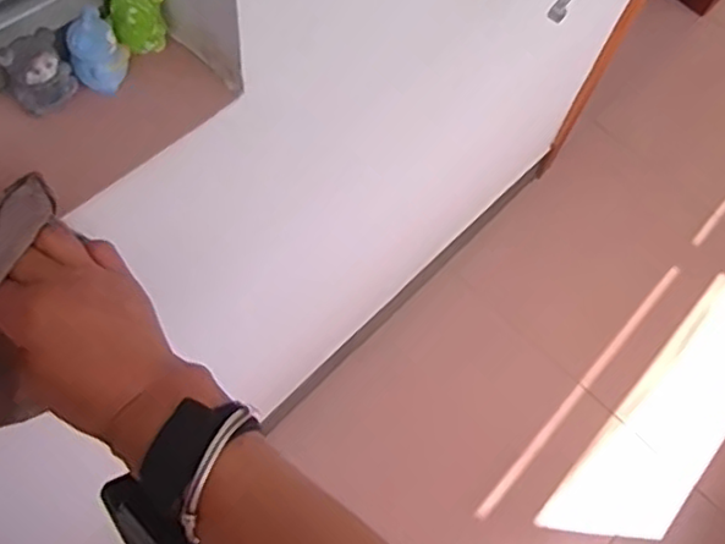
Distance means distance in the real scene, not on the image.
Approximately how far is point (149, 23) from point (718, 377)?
4.785 feet

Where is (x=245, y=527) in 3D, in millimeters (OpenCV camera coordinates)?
(-54, 117, 352)

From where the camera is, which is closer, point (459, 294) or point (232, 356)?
point (232, 356)

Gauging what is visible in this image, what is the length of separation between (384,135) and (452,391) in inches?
30.11

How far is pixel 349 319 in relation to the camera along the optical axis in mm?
1305

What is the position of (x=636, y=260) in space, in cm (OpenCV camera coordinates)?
(63.4, -2.7, 164.9)

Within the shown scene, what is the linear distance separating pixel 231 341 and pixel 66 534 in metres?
0.295

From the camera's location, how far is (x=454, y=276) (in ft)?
5.277

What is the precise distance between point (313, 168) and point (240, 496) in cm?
56.9

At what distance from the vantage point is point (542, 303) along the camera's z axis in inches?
63.13

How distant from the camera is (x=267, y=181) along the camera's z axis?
840 millimetres

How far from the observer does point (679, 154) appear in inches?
71.18

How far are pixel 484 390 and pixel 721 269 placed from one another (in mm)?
653

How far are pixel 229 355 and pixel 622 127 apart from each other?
128.5 cm

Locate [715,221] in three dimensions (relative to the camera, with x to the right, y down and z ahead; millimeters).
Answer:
(858, -123, 1711)

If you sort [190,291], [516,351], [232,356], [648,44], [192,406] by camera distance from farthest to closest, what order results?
1. [648,44]
2. [516,351]
3. [232,356]
4. [190,291]
5. [192,406]

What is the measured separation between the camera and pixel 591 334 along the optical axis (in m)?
1.560

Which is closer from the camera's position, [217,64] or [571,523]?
[217,64]

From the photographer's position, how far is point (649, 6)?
6.545 ft

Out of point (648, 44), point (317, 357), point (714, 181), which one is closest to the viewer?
point (317, 357)

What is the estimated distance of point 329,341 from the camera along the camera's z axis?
131.1 centimetres

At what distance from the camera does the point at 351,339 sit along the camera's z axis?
4.647 ft

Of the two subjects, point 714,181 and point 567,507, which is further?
point 714,181
